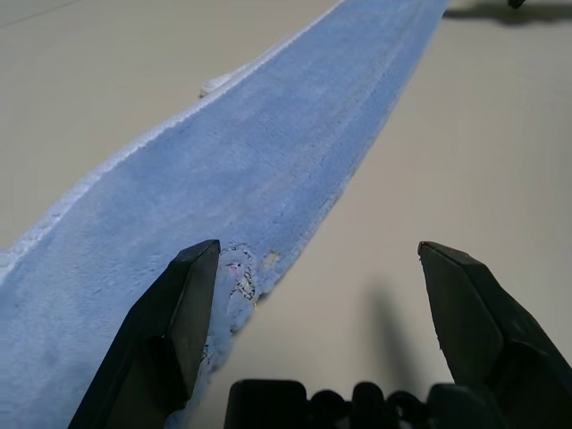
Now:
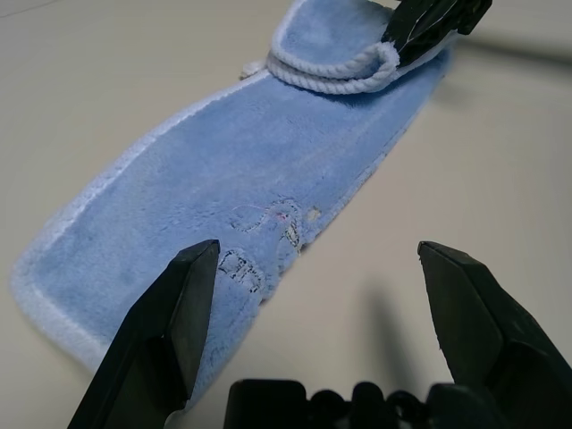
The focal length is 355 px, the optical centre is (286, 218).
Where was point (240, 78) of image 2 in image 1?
[199, 96]
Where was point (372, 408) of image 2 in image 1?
on the gripper
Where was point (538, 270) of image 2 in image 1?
[525, 304]
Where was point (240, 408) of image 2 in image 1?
on the gripper
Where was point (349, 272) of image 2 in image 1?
[315, 318]
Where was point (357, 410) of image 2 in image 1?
on the gripper
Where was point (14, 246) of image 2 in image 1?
out of view
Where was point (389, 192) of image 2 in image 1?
[361, 220]
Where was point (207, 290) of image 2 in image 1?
on the gripper
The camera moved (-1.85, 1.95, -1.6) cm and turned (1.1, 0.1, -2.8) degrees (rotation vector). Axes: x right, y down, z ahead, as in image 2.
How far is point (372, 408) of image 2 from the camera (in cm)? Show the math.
Same point in image 1: it moves with the camera, so can't triangulate
Depth by eye ≈ 6.2 cm
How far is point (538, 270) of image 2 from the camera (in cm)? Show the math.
Same point in image 1: (525, 304)
Lens distortion: small
Corrected for the turn = (525, 304) rotated by (-1.1, -0.1, 2.8) degrees = (521, 323)
Parallax in y = 323 - 270 = 53 px
Pixels from centre = 323 - 218 = 105 px
Depth = (focal length × move down - pixels from centre × move ahead) / parallax = (355 × 1.95 - 105 × (-1.6)) / 53 = (692.25 - (-168)) / 53 = 860.25 / 53 = 16.2 cm
